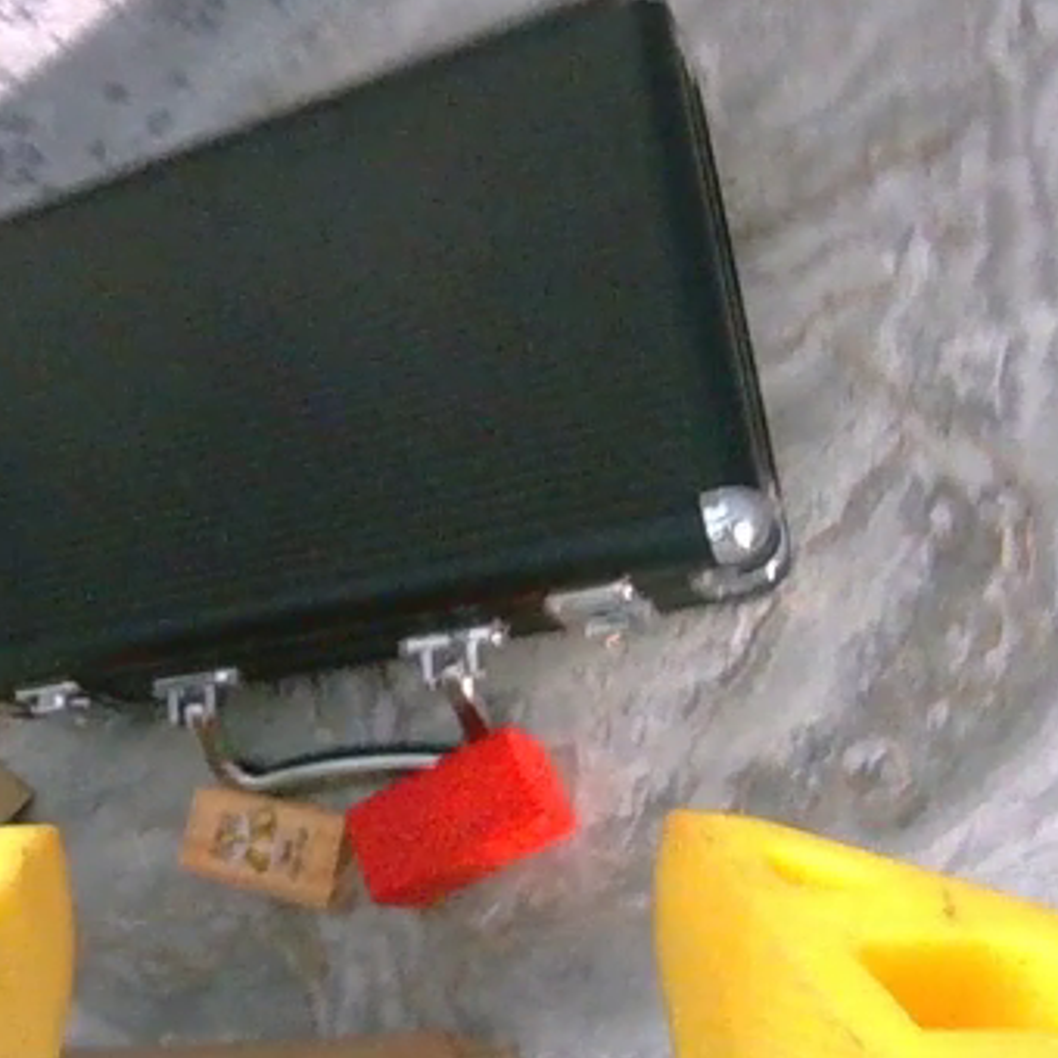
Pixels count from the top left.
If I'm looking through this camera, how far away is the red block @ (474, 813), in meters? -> Approx. 0.351 m
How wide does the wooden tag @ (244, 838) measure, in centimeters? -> Approx. 2.8 cm
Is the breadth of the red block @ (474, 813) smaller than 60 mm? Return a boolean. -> True
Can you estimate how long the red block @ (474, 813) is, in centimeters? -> Approx. 6.4 cm
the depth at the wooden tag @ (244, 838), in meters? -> Approx. 0.400 m
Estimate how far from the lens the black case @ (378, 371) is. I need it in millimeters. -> Approx. 384 mm
